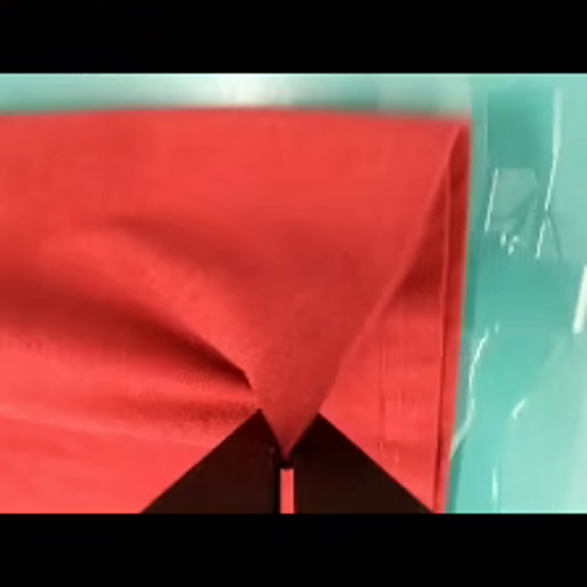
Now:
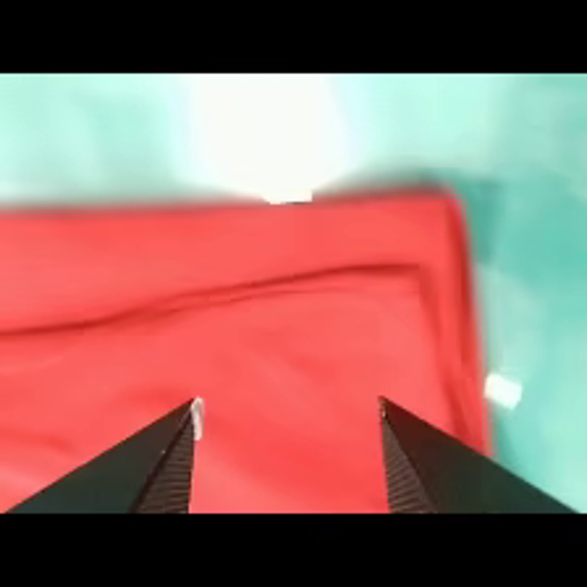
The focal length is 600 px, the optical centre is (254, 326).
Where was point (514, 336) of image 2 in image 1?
[486, 454]
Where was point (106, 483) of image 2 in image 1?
on the gripper
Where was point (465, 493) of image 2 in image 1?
on the gripper
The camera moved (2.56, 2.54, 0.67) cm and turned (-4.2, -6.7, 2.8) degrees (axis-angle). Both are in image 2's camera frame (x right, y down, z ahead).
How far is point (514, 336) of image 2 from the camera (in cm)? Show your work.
In image 1: (486, 454)
Lens distortion: small
Without the rotation = (486, 454) rotated by (4.2, 6.7, -2.8) degrees = (573, 401)
Parallax in y = 401 - 336 = 65 px
Pixels from centre = 401 - 326 = 75 px
Depth = (focal length · move down - pixels from centre · move ahead) / parallax = (600 · 2.54 - 75 · 0.67) / 65 = (1524 - 50.25) / 65 = 1473.75 / 65 = 22.7 cm
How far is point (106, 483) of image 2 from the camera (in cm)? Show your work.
In image 1: it moves with the camera, so can't triangulate
Estimated depth ≈ 11.4 cm
